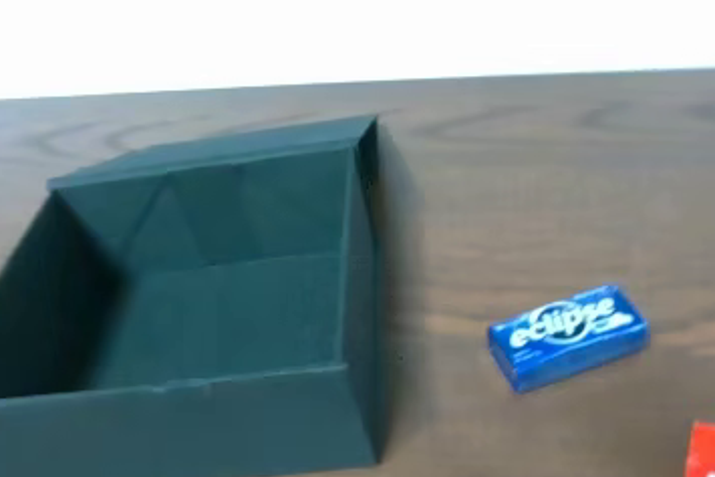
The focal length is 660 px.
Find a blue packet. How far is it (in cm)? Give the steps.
Location: (589, 329)
Edges: (497, 363), (637, 310)
Size in the image = √((637 - 497)² + (363 - 310)²) = 150 px
Actual size ≈ 7.9 cm
Depth = focal length × actual size / size in the image = 660 × 7.9 / 150 = 34.8 cm
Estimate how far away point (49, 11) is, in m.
0.661
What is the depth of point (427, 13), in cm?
59.5
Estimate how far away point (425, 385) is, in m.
0.361
